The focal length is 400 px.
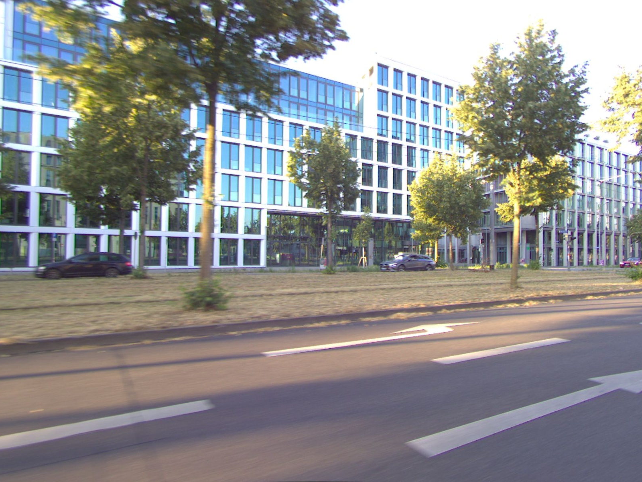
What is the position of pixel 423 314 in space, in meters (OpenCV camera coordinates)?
(2.22, 1.53, 8.60)

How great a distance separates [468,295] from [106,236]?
36.4 meters

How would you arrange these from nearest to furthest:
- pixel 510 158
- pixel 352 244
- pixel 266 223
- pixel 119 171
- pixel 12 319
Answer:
pixel 12 319
pixel 510 158
pixel 119 171
pixel 266 223
pixel 352 244

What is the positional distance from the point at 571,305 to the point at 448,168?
18.6 metres

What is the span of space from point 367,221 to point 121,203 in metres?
20.8

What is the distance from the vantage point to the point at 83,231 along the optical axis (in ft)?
120

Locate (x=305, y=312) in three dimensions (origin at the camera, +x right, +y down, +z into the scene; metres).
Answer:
(-0.29, 1.33, 7.62)

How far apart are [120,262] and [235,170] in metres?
23.7

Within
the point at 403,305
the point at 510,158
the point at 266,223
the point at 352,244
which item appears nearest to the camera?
the point at 403,305

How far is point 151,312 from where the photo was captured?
23.6ft

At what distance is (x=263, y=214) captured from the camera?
45555mm

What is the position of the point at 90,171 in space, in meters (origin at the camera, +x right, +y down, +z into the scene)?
(-9.60, -2.79, 16.43)

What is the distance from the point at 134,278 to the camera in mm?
16207

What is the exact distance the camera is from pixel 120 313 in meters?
7.12

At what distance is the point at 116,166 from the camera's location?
16.0 meters

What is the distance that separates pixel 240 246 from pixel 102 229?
44.6 ft

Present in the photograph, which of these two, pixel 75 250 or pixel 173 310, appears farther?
pixel 75 250

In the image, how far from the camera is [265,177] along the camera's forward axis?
45785 millimetres

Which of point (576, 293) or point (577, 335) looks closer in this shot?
point (577, 335)

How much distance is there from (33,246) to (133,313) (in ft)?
114

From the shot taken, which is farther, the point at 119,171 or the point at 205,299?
the point at 119,171

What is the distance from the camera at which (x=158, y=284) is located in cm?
1459

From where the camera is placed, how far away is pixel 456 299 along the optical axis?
9815 mm
